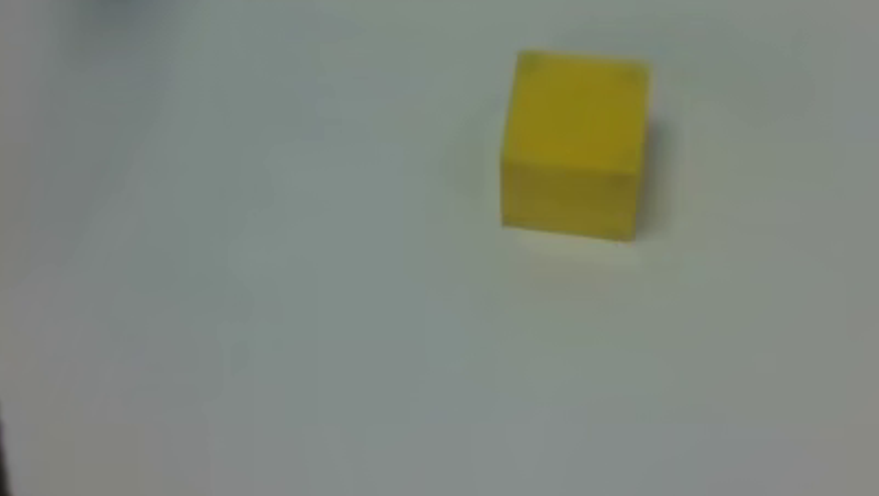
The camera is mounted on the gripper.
Sideways, where's the yellow cube compared to the fingertips?
A: right by 4.2 cm
B: left by 4.2 cm
=> A
How far forward until the jaws are level with the yellow cube?
A: 6.1 cm
B: 12.3 cm
C: 3.0 cm
D: 24.9 cm
=> D
